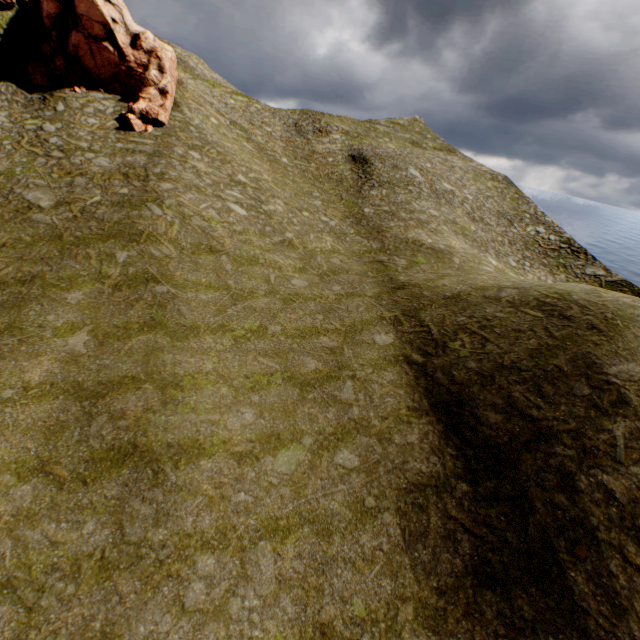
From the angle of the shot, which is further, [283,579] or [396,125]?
[396,125]

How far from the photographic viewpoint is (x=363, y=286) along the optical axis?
2258 cm

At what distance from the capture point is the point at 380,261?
83.0ft

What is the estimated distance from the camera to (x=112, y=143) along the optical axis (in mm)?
24047

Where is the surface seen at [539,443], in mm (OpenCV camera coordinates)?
(8564, 4818, 12484)

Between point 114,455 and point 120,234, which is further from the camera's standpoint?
point 120,234

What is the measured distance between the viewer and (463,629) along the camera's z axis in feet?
34.1

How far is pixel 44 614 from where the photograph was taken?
9250 mm

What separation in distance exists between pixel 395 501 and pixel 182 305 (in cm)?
1374

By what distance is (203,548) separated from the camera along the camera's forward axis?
35.6 ft

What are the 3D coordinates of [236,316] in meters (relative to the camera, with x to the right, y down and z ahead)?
(-4.63, -0.19, 17.75)

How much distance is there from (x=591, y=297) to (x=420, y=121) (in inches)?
2584

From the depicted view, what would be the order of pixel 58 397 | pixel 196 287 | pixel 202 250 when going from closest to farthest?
pixel 58 397 < pixel 196 287 < pixel 202 250

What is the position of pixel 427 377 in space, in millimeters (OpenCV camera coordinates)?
(5323, 2847, 15844)

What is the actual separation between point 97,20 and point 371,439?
1429 inches

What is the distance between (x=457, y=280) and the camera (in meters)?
21.3

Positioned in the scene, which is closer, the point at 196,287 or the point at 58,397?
the point at 58,397

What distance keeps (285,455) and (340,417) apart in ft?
9.96

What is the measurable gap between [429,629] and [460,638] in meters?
0.95

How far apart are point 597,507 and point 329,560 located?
9.56 m

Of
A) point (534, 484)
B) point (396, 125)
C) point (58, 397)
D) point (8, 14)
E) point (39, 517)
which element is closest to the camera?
point (39, 517)

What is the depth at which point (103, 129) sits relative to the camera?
24.9 m

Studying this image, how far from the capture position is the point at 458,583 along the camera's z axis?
1099 cm
